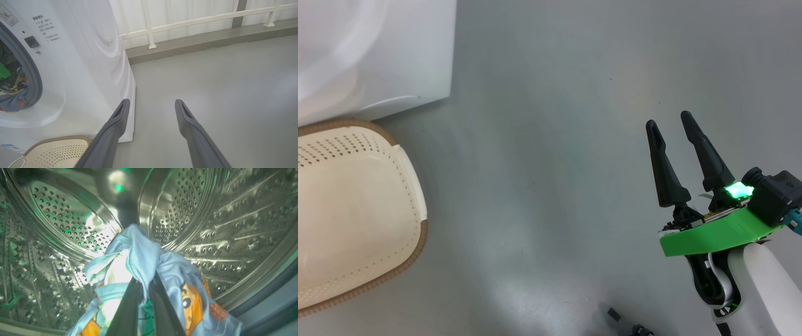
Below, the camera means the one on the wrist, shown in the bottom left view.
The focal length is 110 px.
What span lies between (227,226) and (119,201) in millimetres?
265

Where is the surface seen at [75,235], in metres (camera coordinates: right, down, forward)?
(-0.222, -0.067, 0.343)

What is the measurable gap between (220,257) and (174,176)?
0.227m

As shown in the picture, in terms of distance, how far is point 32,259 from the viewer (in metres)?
0.255

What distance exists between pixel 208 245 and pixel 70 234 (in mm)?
392

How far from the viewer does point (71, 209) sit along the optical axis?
0.304 m

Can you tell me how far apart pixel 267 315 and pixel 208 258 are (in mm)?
206

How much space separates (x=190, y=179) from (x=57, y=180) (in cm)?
32.6

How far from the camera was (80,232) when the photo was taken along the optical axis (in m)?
0.341

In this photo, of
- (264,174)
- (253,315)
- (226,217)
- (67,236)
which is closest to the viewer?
(253,315)

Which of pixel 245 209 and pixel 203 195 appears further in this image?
pixel 203 195

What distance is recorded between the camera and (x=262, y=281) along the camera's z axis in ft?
0.311

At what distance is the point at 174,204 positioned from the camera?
0.323 m

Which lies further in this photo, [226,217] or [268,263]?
[226,217]

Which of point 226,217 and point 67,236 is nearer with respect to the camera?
point 226,217

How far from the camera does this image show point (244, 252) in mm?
208

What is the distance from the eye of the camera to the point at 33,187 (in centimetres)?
26.0

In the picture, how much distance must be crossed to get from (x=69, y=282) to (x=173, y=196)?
0.355 metres

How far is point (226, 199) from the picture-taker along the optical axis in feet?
0.861

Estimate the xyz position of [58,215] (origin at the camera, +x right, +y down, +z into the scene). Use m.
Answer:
(-0.250, -0.115, 0.308)

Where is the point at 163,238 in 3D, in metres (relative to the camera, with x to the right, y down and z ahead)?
(0.046, -0.060, 0.378)

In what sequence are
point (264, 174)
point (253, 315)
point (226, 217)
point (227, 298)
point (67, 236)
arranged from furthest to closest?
point (67, 236) → point (226, 217) → point (264, 174) → point (227, 298) → point (253, 315)

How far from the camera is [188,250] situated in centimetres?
34.8
